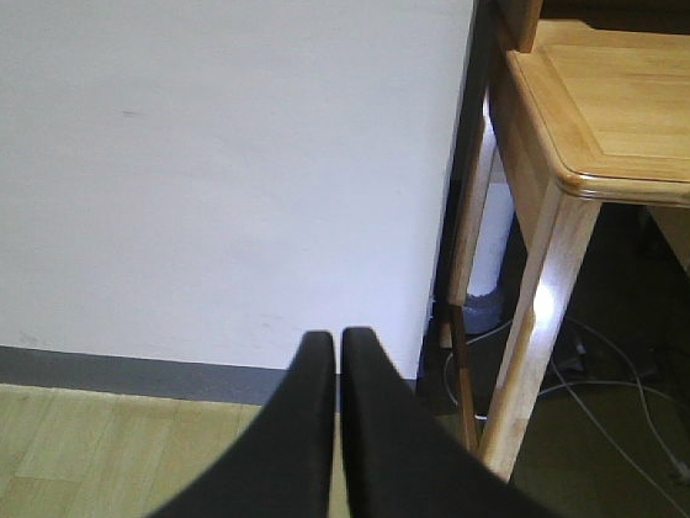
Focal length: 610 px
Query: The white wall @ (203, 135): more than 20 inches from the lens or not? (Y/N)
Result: Y
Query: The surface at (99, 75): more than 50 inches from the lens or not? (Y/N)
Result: N
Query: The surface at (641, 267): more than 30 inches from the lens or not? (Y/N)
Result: Y
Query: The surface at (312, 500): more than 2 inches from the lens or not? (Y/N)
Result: Y
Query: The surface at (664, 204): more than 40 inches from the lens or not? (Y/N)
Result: N
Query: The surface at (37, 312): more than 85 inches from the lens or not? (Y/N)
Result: N
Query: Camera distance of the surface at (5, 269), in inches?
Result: 41.9 inches
